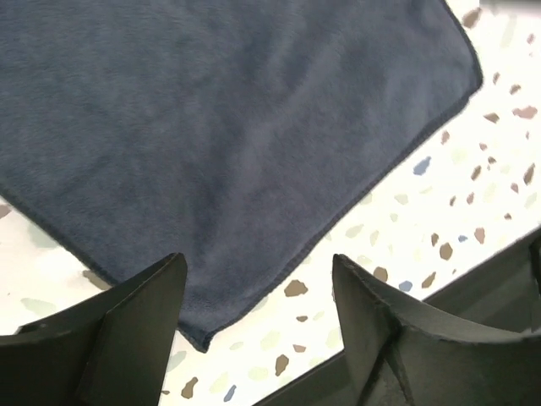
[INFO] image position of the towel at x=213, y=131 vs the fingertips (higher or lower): higher
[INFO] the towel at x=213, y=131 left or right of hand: left
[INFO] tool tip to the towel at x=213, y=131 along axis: 90 mm
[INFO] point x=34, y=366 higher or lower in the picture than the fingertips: lower
